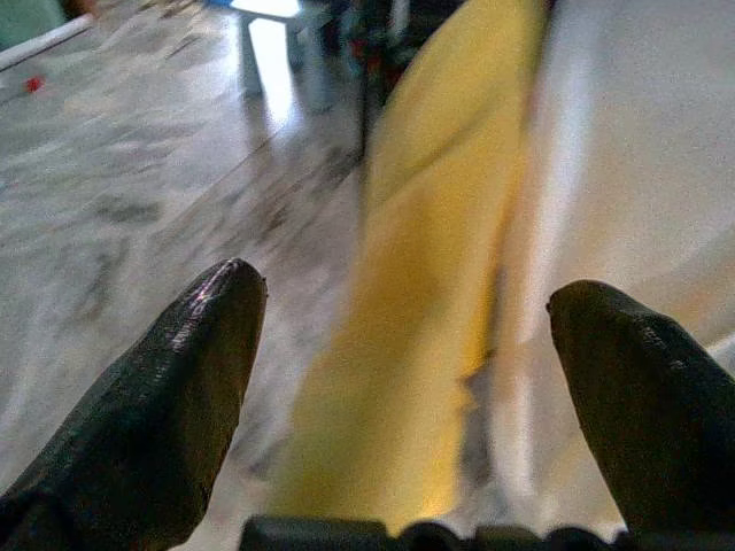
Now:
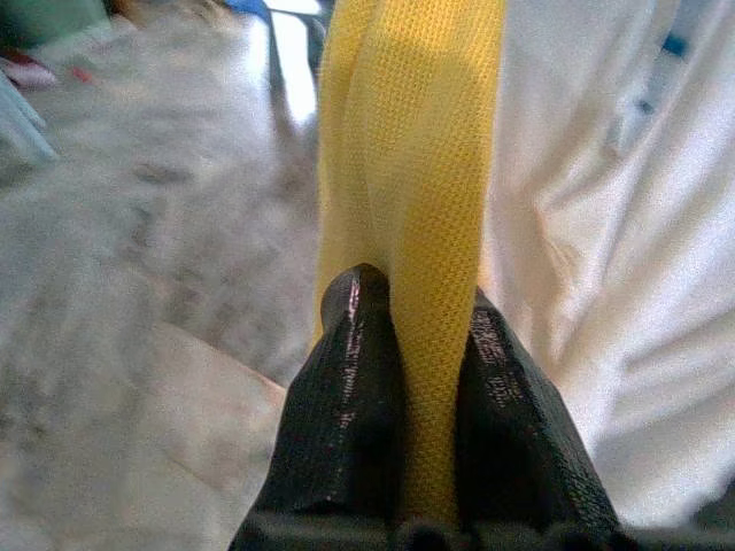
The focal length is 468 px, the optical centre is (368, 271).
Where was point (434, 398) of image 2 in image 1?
moved
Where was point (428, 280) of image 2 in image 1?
moved
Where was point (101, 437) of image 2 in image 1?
hidden
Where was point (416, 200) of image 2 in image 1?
moved
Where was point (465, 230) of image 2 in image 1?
moved
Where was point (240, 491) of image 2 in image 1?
out of view
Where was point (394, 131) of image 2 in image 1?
moved
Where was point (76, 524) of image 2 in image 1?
out of view
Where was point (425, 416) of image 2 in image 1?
moved
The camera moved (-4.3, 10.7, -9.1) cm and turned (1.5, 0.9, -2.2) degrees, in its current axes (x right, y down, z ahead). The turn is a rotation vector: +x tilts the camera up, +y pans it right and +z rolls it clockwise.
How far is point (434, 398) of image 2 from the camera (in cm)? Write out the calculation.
Match in image 1: it moved, so can't triangulate
Depth ≈ 6.2 cm
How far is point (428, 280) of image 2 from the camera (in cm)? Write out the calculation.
Match in image 1: it moved, so can't triangulate
Depth ≈ 6.3 cm
